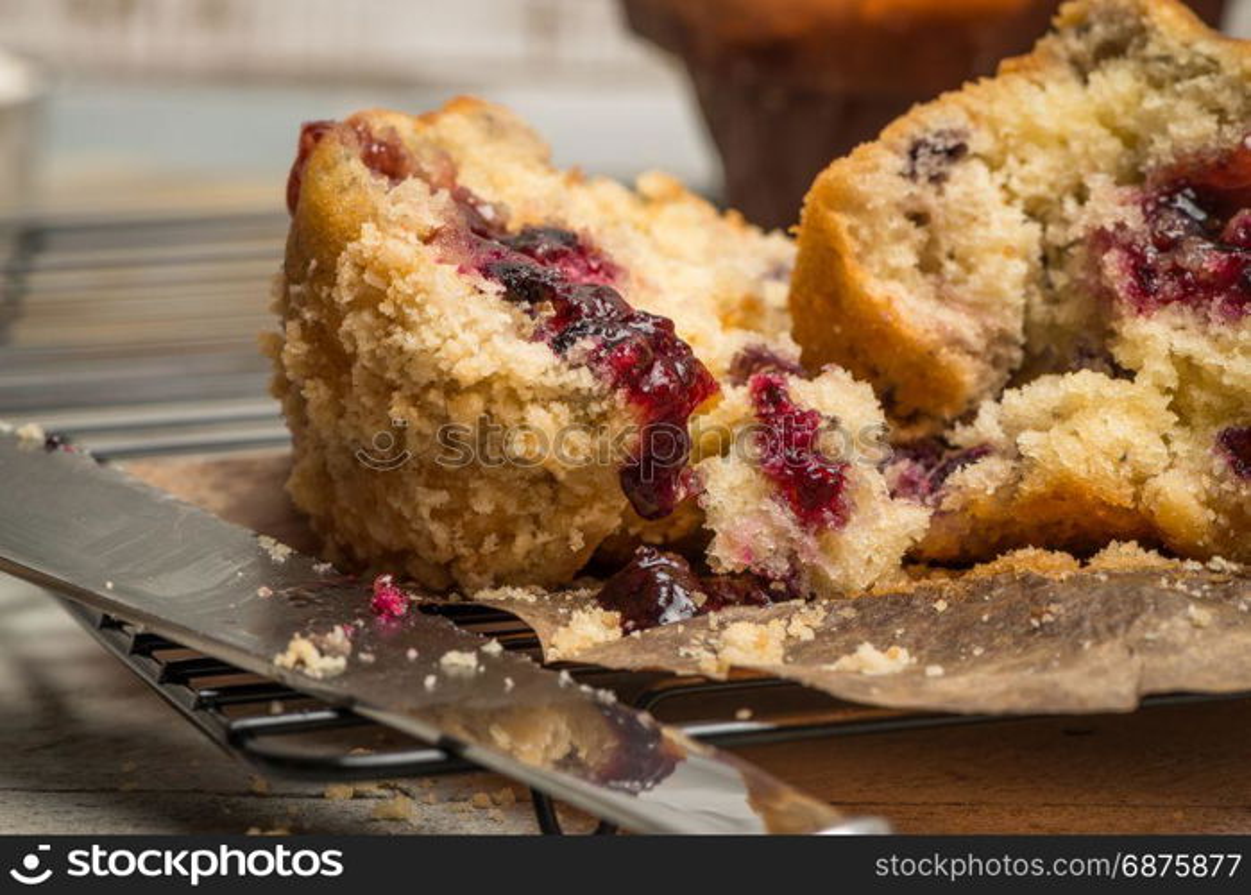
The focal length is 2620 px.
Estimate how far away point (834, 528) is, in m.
0.293
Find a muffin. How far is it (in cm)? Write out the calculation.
Location: (505, 346)
Opposite edges: (280, 303), (897, 555)
Size in the image = sqrt((897 - 280)^2 + (555 - 303)^2) = 666 px
True size: about 7.5 cm
Distance from the camera = focal length * true size / size in the image = 2620 * 7.5 / 666 = 29.5 cm
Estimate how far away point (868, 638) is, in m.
0.274
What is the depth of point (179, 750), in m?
0.286
